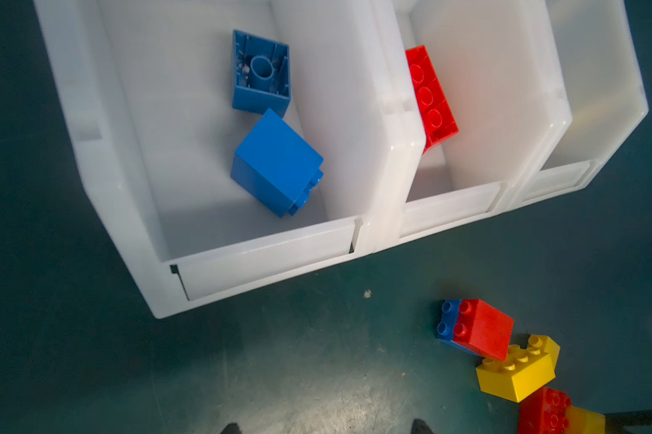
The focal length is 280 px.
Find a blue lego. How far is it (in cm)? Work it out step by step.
Position in the image: (261, 69)
Edges: (233, 73), (289, 73)
Size in pixels = 289 − 233 = 56 px
Actual size ≈ 3.3 cm
Depth = focal length × actual size / size in pixels = 280 × 3.3 / 56 = 16.5 cm
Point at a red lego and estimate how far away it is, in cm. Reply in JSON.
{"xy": [441, 126], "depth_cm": 21.9}
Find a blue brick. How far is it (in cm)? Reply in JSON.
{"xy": [449, 318], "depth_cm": 21.9}
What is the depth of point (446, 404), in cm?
22.4
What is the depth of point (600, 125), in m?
0.24
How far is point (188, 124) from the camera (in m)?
0.17
